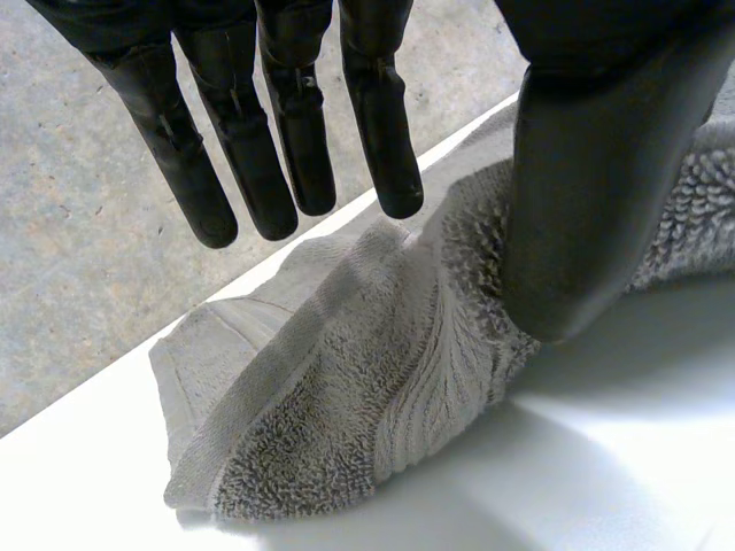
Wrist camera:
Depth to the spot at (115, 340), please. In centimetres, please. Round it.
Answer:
52 cm
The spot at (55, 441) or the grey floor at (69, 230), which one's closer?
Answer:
the spot at (55, 441)
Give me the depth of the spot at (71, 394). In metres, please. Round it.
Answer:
0.49 m
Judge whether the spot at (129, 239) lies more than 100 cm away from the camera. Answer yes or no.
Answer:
no
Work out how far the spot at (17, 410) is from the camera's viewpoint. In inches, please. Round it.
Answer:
19 in
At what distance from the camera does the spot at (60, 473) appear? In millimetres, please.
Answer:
362 mm
